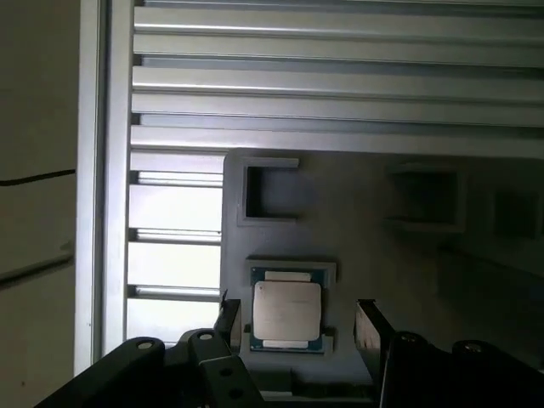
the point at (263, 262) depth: 212 millimeters
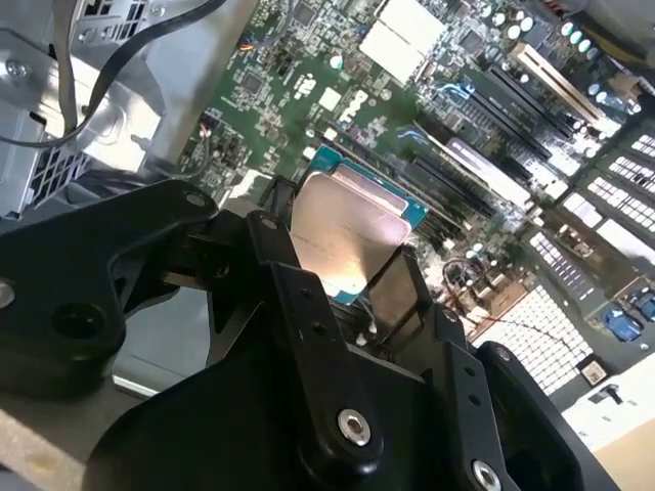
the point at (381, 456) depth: 60 millimeters
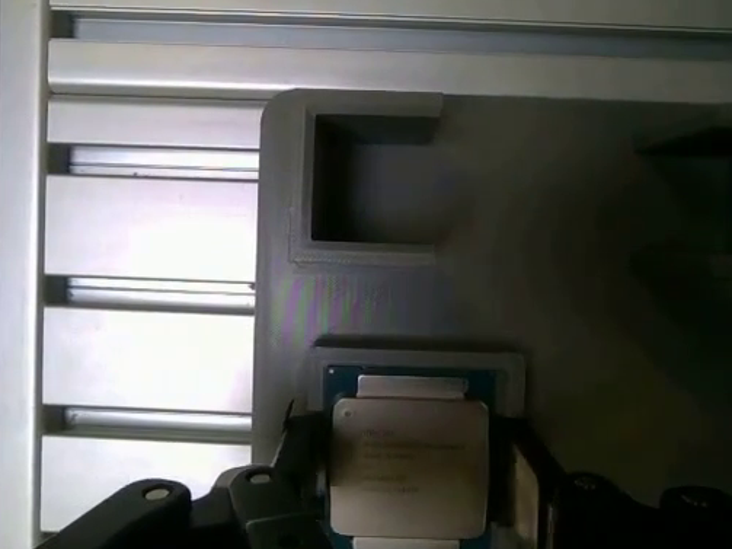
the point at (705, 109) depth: 163 millimeters
